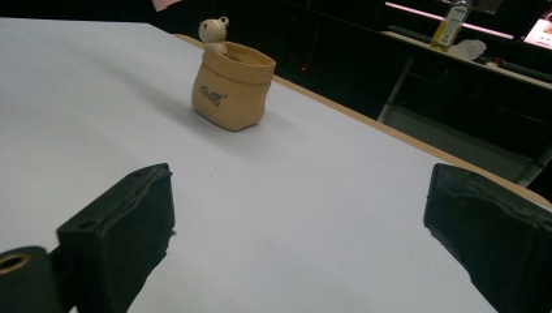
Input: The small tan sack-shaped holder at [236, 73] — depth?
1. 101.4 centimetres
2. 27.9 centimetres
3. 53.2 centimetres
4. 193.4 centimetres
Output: 2.
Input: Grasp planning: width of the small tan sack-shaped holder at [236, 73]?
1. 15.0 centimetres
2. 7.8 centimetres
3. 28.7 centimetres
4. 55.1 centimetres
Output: 2.
